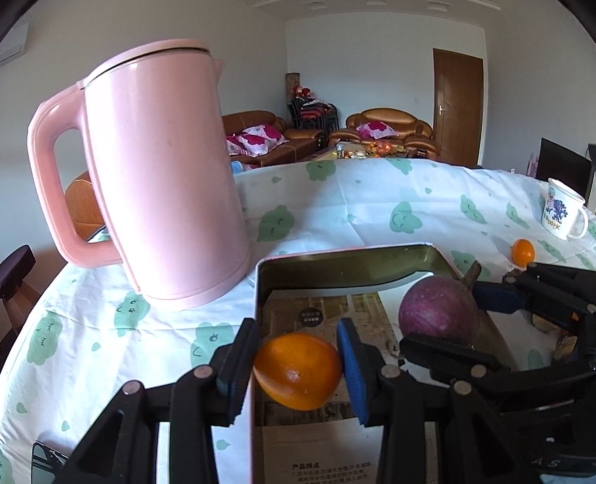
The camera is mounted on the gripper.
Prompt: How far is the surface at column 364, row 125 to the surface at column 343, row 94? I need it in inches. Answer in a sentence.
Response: The distance of the surface at column 364, row 125 from the surface at column 343, row 94 is about 40.7 inches.

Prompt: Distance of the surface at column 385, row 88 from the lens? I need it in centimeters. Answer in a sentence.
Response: The surface at column 385, row 88 sits 338.3 centimeters from the camera.

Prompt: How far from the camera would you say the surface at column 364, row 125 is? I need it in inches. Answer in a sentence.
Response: Seen from the camera, the surface at column 364, row 125 lies at a depth of 126.8 inches.

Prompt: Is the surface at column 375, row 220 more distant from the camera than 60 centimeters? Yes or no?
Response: no

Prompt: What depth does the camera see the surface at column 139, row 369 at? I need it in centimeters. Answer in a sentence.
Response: From where the picture was taken, the surface at column 139, row 369 is about 14.9 centimeters away.

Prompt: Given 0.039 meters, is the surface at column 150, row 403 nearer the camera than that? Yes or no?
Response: no

